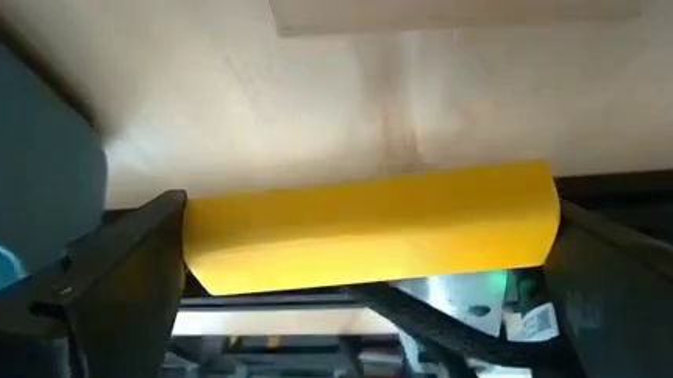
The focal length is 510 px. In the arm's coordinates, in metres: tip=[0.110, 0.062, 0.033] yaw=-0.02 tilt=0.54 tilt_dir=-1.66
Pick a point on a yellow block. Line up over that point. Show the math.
Yellow block: at (370, 227)
Spot straight below the gripper: (377, 224)
Offset right in the image ≈ -0.002 m
Offset up in the image ≈ 0.009 m
Image right, in the arm's axes = (cos(yaw), sin(yaw)) = (cos(-0.02), sin(-0.02)) = (1.000, -0.020)
Image up, in the arm's axes = (-sin(yaw), cos(yaw)) = (0.020, 1.000)
Move = offset right * image right + offset up * image up = -0.002 * (1.000, -0.020) + 0.009 * (0.020, 1.000) = (-0.002, 0.009) m
Goal = tip + move = (0.110, 0.062) + (-0.002, 0.009) = (0.108, 0.071) m
Length of the move = sqrt((-0.002)^2 + 0.009^2) = 0.009 m
Already lined up (within 0.02 m)? 0.009 < 0.02, so yes
